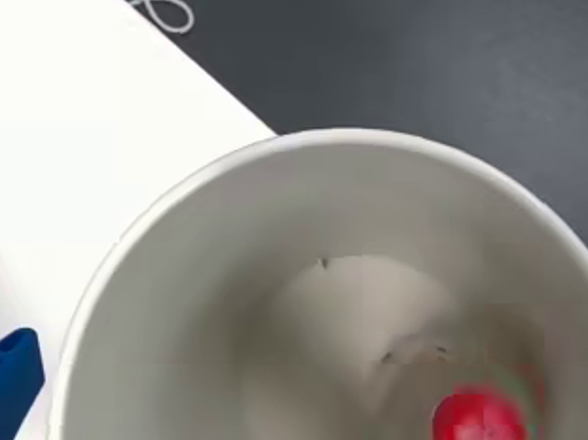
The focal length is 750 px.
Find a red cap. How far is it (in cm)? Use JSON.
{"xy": [482, 435], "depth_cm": 27.7}
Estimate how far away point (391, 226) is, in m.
0.404
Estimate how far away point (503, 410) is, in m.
0.280
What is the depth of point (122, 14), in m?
0.555
